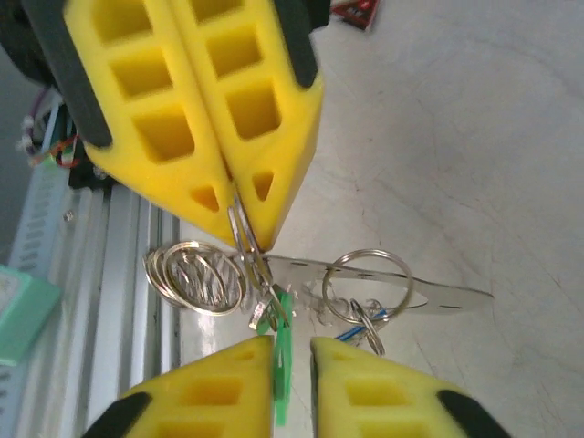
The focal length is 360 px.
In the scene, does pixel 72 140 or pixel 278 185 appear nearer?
pixel 278 185

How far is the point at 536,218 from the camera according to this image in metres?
0.253

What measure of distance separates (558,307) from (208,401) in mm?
239

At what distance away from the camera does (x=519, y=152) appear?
282mm

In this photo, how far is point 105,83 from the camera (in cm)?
7.0

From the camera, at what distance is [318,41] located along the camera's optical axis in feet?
1.297

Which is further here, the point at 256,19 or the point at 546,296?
the point at 546,296

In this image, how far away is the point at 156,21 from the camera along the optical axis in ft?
0.225

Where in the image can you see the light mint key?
(281,363)

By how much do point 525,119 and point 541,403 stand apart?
219 mm

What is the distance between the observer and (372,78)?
352 mm

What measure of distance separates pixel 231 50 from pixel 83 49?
0.028 m

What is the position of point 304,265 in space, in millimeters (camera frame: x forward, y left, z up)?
(250, -12, -31)

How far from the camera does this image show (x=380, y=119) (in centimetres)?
32.4

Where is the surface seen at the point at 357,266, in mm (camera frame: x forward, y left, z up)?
(260, -50, -34)

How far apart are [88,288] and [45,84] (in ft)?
0.582

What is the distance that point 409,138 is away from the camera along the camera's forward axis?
307 millimetres

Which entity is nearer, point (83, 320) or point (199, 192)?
point (199, 192)
